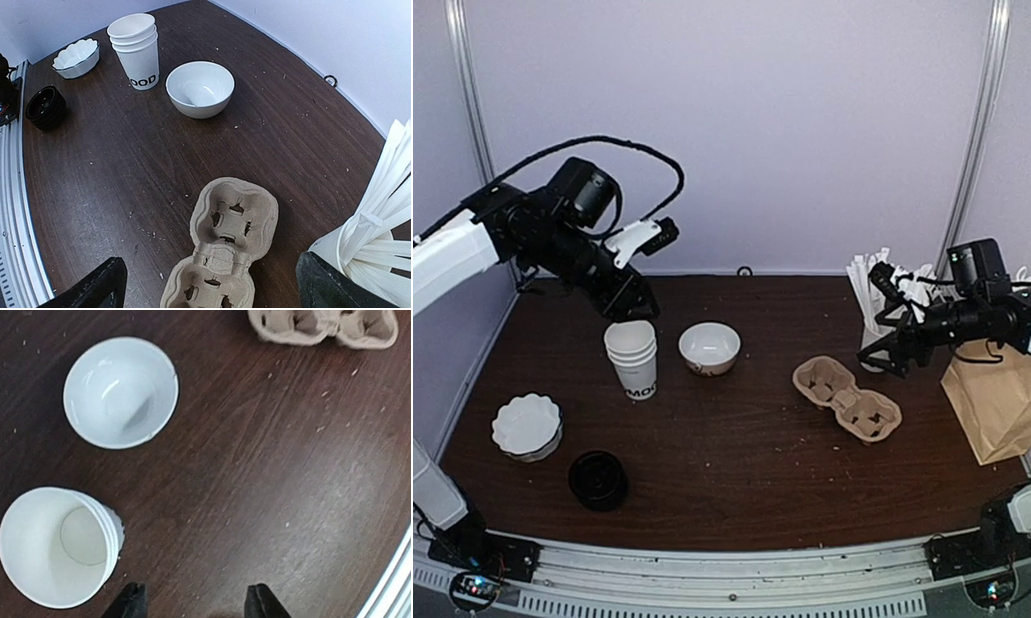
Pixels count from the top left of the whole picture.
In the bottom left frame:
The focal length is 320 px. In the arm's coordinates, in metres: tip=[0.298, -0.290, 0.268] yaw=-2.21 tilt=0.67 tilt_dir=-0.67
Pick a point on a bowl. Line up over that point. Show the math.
Bowl: at (120, 391)
Where the gripper would land: (190, 536)
Gap right in the image ≈ -0.081 m
Gap up in the image ≈ 0.161 m
Image right, in the arm's axes = (cos(yaw), sin(yaw)) = (cos(-2.21), sin(-2.21)) = (-0.597, -0.803)
Image up, in the arm's axes = (-sin(yaw), cos(yaw)) = (0.803, -0.597)
Move = gap right × image right + gap up × image up = -0.081 × (-0.597, -0.803) + 0.161 × (0.803, -0.597) = (0.178, -0.031) m
Target = tip + move = (0.298, -0.290) + (0.178, -0.031) = (0.476, -0.321) m
Length of the move = √(0.178² + (-0.031)²) = 0.181 m
Lined up before the move (within 0.02 m)? 0.181 ≥ 0.02, so no
